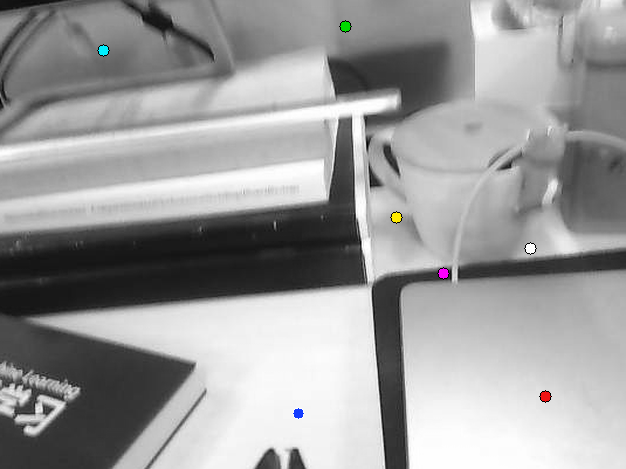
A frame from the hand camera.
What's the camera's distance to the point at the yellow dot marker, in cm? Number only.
40.9
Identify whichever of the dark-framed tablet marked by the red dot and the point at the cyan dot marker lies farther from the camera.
point at the cyan dot marker
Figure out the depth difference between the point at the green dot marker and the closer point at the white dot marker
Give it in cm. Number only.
17.6
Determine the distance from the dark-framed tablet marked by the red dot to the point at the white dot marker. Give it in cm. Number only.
14.7
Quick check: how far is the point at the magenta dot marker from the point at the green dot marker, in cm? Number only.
29.6
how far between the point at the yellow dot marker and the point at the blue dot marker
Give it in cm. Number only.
18.9
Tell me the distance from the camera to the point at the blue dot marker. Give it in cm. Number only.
26.7
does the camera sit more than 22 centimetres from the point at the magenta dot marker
yes
